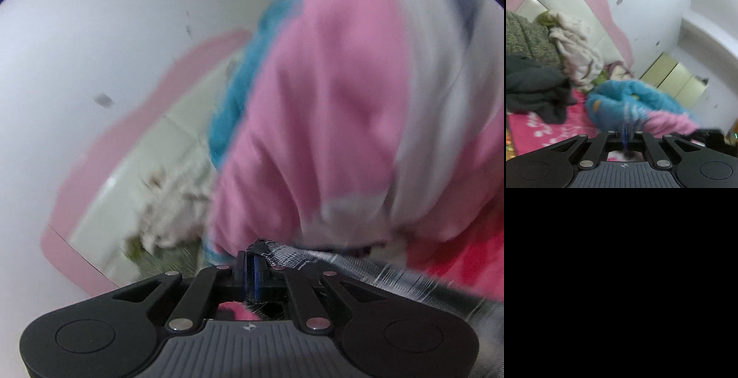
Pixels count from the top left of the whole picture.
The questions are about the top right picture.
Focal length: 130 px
Prompt: what is distance of point (731, 111) to the camera
Report lengths in centimeters. Reply in plain English.
Response: Approximately 199cm.

Prompt: With the dark grey garment at (529, 86) as zero, what's the depth of point (734, 90) (centimeters)? Reply in plain English.
Response: Around 182cm, I think.

Prompt: Camera-to-point (651, 73) range (centimeters)? Reply in plain English.
Response: It's about 225cm away.

Prompt: I need to know: is point (702, 97) nearer the camera than point (643, 56) is?
Response: no

Prompt: Which is closer to the camera if you compare point (713, 102) and point (591, 133)? Reply in plain English.
Response: Point (591, 133).

